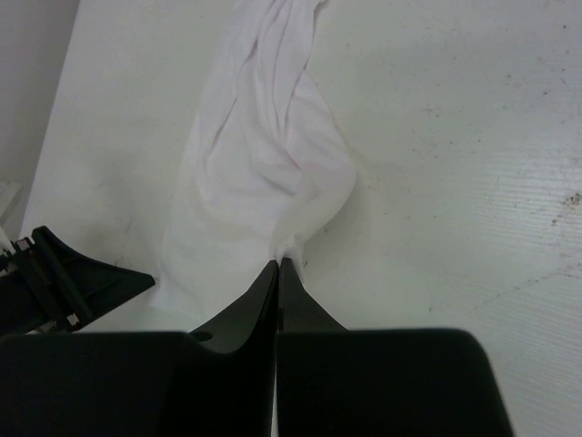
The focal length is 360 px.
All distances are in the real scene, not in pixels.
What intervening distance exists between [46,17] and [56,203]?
37.6cm

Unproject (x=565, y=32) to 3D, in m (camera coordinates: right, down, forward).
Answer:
(0.185, -0.129, 0.240)

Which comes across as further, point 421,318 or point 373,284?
point 373,284

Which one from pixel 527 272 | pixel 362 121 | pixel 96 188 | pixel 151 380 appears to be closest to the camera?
pixel 151 380

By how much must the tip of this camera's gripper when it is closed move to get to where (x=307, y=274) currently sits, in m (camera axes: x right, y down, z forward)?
(0.018, 0.027, 0.164)

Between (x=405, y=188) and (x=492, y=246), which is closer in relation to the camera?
(x=492, y=246)

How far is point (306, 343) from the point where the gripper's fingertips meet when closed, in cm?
11.6

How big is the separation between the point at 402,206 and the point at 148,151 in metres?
0.326

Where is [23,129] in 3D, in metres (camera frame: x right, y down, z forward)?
(-0.492, -0.168, 0.645)

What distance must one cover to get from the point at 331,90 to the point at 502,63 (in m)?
0.137

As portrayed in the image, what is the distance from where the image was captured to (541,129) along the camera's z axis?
0.240 m

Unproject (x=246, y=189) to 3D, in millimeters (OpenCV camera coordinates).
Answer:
(-46, -32, 361)

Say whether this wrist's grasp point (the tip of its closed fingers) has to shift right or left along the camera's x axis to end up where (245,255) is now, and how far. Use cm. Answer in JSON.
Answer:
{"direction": "left", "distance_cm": 4.1}

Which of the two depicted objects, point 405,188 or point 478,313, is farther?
point 405,188

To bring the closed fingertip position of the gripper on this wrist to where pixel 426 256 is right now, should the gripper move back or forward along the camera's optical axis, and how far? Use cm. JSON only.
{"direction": "forward", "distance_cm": 11.6}

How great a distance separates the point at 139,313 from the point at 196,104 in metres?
0.254

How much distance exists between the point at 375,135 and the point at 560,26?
0.464 feet

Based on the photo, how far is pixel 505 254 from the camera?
24.0 cm

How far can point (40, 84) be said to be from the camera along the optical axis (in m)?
0.659

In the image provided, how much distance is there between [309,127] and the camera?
33.1 centimetres

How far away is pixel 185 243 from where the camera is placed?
395 millimetres

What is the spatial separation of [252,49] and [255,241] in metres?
0.209

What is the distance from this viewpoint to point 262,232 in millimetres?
344

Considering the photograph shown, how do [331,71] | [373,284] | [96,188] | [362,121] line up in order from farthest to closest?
[96,188] > [331,71] > [362,121] > [373,284]

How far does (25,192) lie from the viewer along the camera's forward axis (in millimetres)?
649

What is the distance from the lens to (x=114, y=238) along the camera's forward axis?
0.461m

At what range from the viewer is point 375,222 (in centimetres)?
28.9
